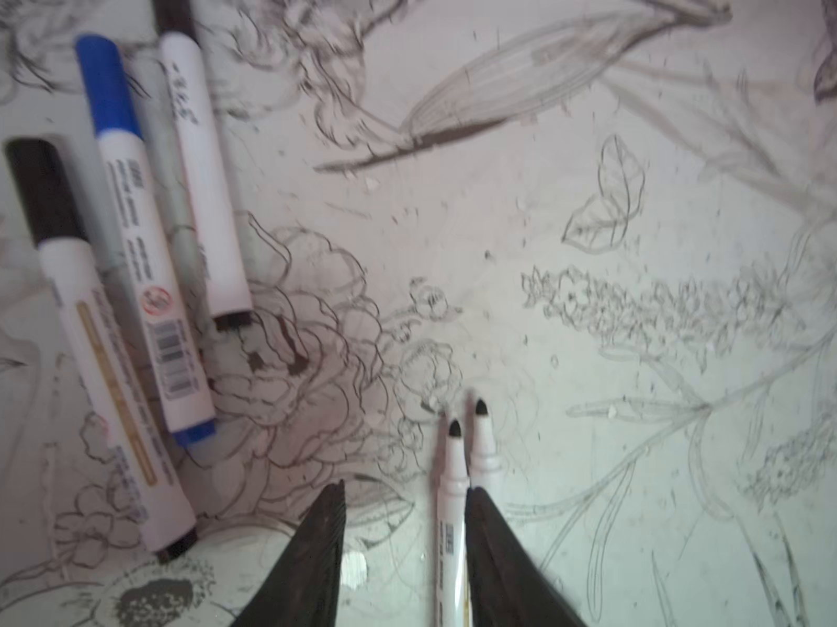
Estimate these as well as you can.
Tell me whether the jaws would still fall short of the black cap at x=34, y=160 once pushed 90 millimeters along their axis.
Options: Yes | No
No
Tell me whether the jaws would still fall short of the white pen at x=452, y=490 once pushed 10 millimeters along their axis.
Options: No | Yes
Yes
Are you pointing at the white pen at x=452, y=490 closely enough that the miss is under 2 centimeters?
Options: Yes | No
No
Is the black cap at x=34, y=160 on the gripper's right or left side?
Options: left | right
left
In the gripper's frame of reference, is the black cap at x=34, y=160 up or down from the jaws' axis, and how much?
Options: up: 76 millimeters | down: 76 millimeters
up: 76 millimeters
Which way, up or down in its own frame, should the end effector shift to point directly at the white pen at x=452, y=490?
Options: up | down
down
